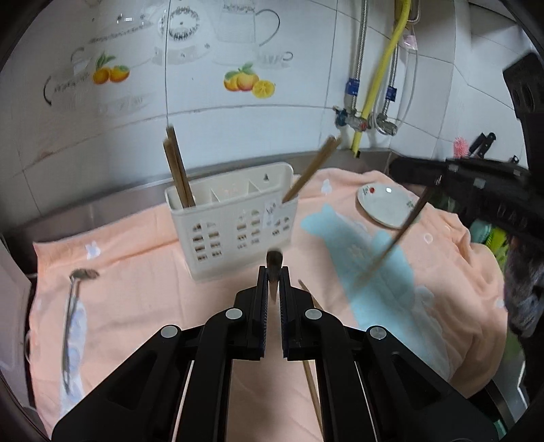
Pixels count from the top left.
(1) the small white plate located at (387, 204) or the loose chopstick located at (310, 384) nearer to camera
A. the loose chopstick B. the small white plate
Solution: A
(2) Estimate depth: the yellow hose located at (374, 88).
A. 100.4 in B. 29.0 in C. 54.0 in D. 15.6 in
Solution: D
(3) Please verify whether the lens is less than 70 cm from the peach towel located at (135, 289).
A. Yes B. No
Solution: A
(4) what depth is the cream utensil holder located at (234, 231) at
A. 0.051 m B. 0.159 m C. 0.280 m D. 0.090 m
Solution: C
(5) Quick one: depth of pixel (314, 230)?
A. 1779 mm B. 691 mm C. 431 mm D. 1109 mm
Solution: C
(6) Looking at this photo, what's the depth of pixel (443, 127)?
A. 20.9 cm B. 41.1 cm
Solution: B
